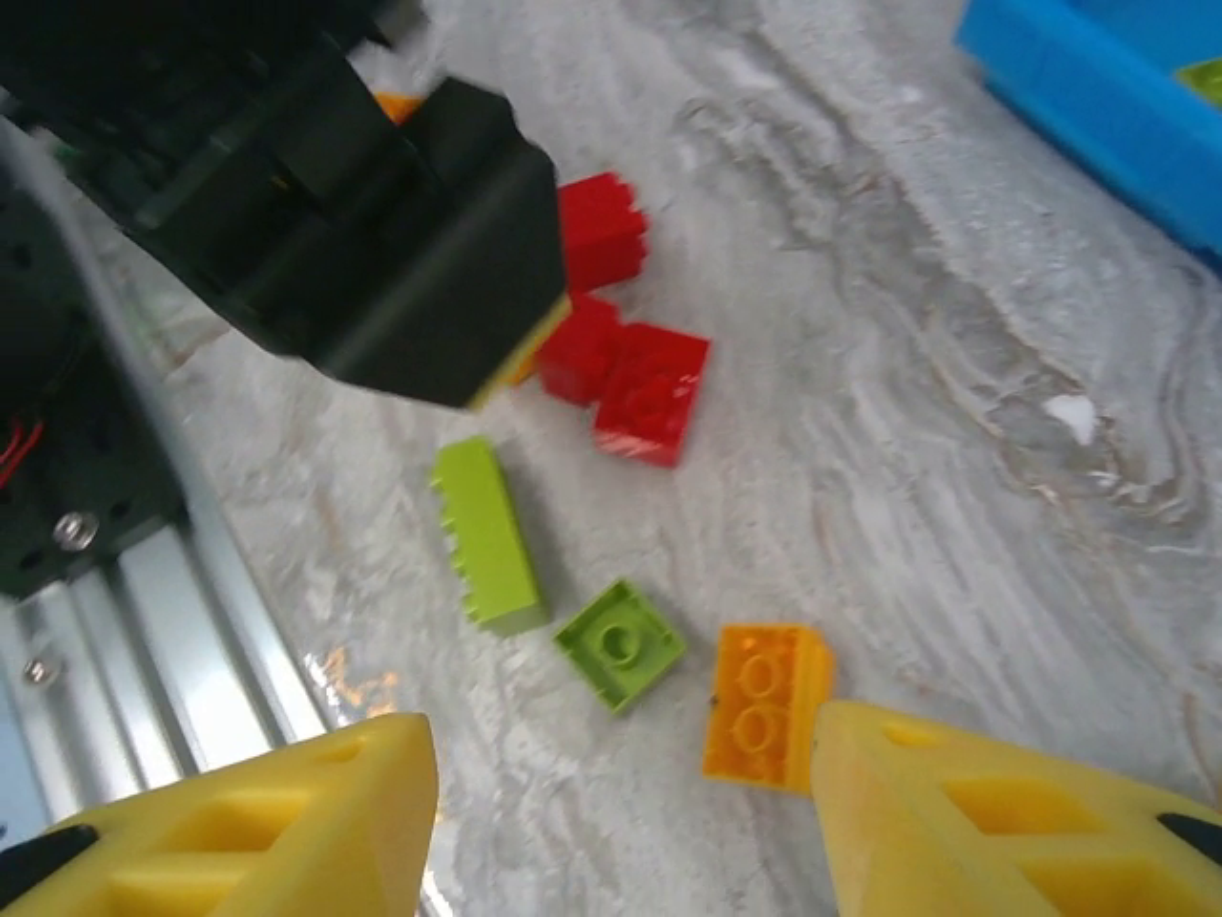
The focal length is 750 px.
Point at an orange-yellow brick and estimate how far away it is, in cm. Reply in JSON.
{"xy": [774, 667], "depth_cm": 22.8}
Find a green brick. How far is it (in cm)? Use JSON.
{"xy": [621, 644], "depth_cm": 24.2}
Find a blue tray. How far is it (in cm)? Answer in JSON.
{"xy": [1083, 67], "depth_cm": 29.6}
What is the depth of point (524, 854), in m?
0.23
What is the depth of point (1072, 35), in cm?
29.4
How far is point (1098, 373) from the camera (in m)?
0.29
